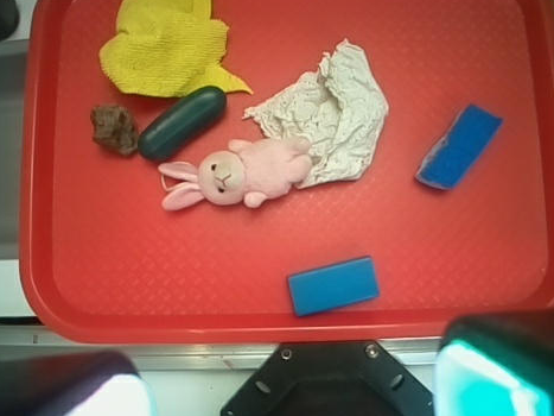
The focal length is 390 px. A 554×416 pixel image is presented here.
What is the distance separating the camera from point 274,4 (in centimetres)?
31.9

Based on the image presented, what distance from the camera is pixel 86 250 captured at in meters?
0.296

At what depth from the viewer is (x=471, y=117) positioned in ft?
0.941

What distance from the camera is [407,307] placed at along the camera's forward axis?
0.283m

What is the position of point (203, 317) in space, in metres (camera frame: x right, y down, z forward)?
(-0.054, 0.079, 0.283)

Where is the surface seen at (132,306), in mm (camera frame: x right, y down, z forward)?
(-108, 72, 290)

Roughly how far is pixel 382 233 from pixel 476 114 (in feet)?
0.373

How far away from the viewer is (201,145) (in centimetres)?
30.5

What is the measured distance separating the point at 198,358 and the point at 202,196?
0.403ft

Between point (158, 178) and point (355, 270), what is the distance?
16.2cm

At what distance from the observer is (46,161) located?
30.4 centimetres

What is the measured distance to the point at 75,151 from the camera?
307 mm

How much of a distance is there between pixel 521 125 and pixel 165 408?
1.170 feet

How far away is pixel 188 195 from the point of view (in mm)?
292

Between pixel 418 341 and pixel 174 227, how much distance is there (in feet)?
0.656

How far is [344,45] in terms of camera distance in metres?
0.304

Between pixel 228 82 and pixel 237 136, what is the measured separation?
42mm

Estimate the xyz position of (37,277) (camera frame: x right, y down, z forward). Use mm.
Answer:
(-176, 50, 284)
